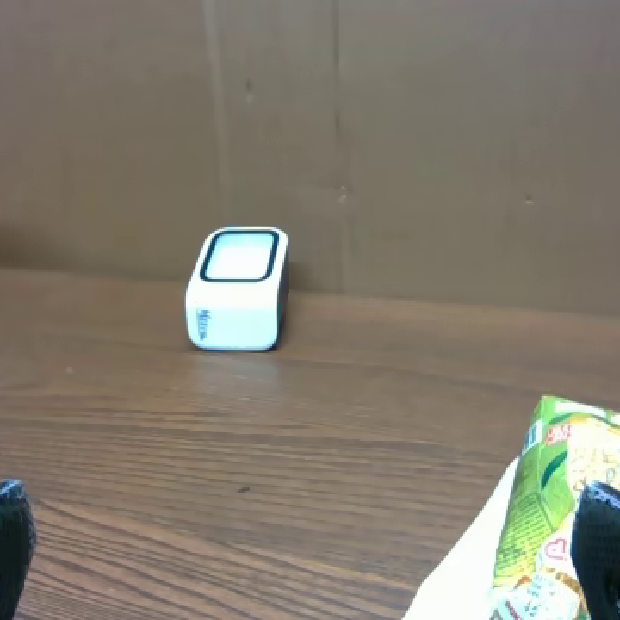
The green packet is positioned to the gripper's right.
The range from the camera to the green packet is 26.0 cm.
